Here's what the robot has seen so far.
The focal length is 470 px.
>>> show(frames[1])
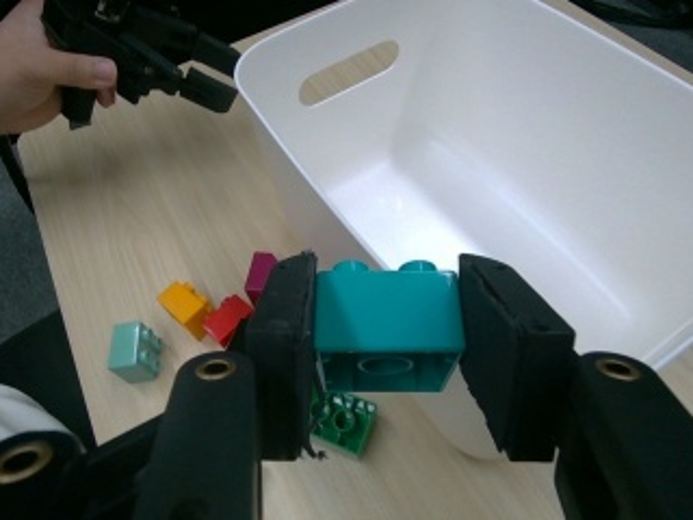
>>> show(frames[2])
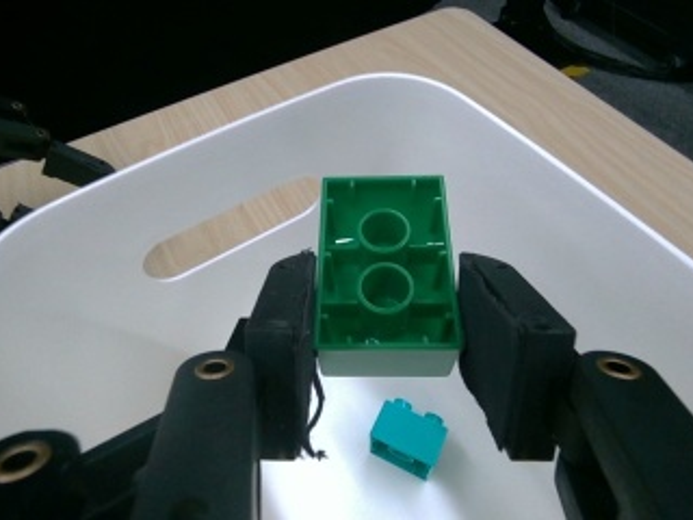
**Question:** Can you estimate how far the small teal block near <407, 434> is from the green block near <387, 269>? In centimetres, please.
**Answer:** 12.8 cm.

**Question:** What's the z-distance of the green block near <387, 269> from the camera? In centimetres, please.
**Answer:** 9.8 cm.

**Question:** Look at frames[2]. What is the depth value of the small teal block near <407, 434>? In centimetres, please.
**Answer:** 20.2 cm.

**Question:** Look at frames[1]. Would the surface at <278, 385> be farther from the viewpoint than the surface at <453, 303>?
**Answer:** No.

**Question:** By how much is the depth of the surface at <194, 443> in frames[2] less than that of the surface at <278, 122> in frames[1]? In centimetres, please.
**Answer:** 26.9 cm.

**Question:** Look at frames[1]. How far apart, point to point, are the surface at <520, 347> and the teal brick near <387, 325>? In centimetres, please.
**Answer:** 2.9 cm.

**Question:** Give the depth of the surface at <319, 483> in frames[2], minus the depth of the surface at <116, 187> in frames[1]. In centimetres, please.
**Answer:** -19.4 cm.

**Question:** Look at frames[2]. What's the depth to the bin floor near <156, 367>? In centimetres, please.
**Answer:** 22.1 cm.

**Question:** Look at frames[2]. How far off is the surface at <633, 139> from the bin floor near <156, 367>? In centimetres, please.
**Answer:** 38.1 cm.

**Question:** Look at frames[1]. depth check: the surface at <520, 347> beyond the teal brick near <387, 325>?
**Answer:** No.

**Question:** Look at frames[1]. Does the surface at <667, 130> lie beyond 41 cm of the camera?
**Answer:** No.

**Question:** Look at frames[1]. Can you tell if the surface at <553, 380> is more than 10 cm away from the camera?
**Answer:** No.

